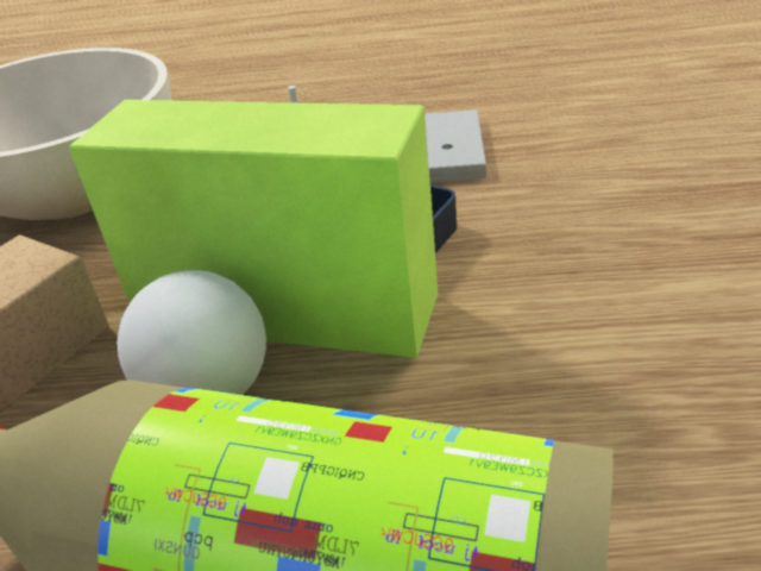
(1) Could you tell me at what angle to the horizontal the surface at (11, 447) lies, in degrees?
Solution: 31
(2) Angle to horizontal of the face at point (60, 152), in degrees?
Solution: 88
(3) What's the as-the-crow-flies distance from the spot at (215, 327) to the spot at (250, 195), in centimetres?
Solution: 5.3
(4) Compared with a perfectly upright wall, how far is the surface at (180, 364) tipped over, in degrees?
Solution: 26
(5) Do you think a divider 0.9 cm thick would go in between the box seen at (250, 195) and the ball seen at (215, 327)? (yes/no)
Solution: no
